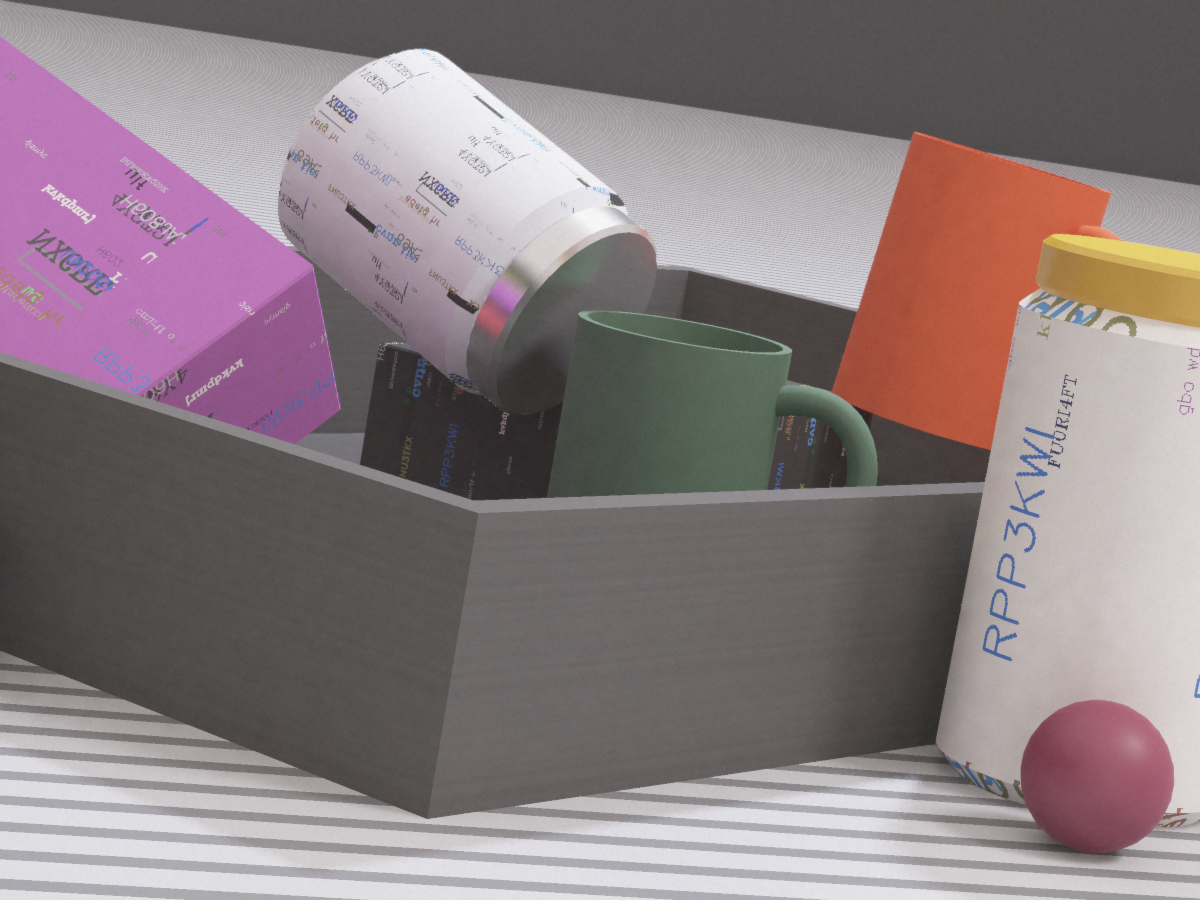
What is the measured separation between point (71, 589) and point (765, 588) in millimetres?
182

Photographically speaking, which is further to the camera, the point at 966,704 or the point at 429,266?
the point at 429,266

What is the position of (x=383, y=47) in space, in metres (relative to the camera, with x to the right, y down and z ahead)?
(-0.294, -0.547, 4.586)

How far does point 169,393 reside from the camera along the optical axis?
37.06 inches

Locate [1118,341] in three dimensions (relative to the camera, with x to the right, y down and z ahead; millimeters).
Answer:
(138, -29, 896)

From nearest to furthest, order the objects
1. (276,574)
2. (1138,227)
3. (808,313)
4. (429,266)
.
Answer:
(276,574), (429,266), (808,313), (1138,227)

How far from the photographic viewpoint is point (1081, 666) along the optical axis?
2.974 ft

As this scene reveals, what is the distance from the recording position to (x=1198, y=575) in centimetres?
90.3

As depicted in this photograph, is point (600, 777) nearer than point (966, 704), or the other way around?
point (600, 777)

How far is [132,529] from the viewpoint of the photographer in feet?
2.835

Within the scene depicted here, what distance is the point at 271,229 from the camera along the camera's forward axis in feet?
6.884

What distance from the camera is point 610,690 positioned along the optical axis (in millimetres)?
848

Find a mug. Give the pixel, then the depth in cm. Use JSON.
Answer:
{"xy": [955, 285], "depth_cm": 125.1}

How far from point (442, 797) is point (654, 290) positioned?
68.6 centimetres

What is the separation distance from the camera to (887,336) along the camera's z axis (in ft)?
4.148

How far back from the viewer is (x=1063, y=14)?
4.929m

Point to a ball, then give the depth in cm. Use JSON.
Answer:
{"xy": [1097, 776], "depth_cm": 86.1}

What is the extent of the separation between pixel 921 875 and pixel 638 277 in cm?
38.3

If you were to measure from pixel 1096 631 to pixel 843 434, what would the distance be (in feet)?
0.719
